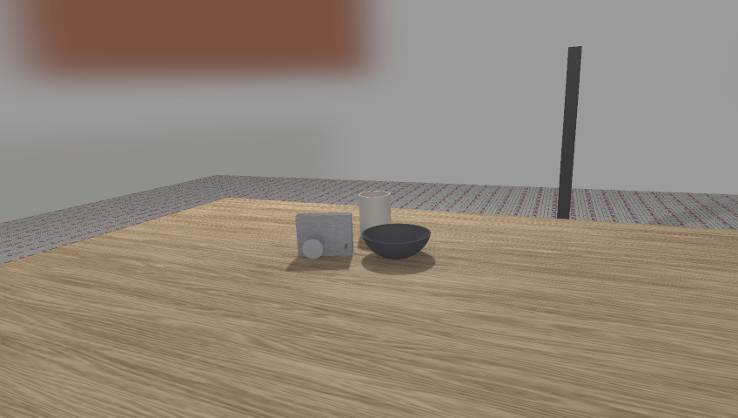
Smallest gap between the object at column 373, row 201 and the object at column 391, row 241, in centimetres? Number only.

4.1

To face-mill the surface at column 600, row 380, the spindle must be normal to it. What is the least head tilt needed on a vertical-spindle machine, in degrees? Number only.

0

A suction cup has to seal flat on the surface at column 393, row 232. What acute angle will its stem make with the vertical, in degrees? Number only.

60

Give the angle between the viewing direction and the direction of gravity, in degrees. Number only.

77

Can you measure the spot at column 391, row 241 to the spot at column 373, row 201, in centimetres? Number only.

10.3

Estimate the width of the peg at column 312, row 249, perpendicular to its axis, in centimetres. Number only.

4.1

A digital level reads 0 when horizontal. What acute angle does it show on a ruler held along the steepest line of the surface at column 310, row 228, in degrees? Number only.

90

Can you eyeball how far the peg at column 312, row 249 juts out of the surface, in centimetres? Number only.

3.4

